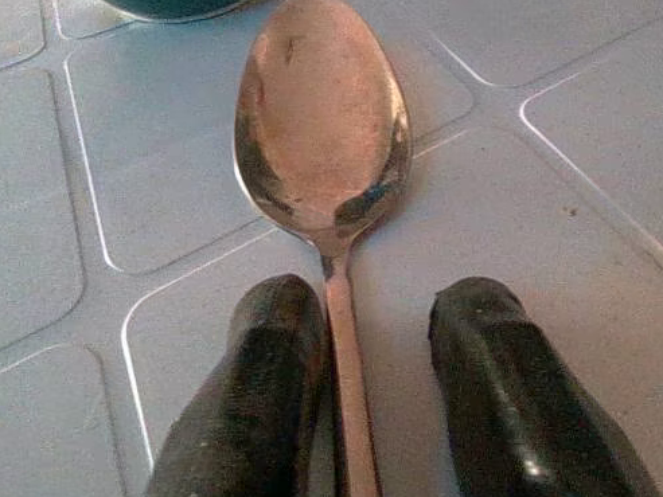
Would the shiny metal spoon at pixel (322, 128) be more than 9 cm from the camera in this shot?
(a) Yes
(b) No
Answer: a
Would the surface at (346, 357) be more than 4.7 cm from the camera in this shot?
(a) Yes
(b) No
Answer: a
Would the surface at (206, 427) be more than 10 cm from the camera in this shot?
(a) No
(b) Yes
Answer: a
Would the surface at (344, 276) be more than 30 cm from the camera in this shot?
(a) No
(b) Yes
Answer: a
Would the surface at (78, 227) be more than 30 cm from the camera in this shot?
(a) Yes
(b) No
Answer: b
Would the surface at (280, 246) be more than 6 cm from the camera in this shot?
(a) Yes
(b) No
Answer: a
